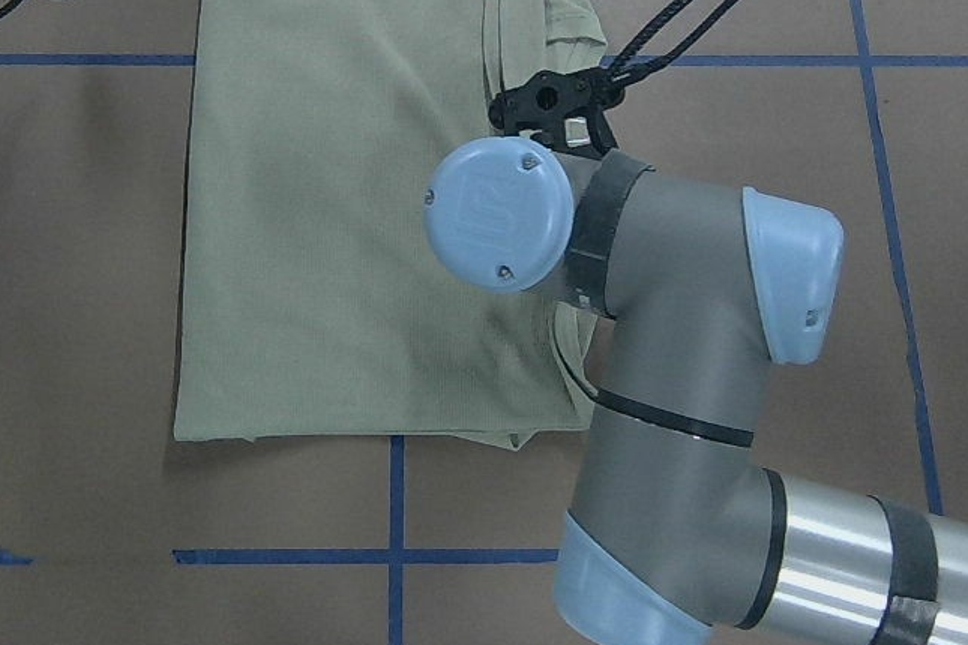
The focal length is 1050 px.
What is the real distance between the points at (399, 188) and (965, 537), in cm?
48.6
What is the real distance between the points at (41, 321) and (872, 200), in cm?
67.3
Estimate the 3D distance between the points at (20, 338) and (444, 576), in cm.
37.1
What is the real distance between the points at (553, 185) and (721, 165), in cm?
41.4
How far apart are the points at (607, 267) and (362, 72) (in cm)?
42.7
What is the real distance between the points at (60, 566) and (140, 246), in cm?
24.2
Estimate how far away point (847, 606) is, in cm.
46.5
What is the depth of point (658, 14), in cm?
92.1
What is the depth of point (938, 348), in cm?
81.5
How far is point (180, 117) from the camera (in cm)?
88.2
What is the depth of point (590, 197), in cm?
50.8
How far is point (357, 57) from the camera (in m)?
0.887
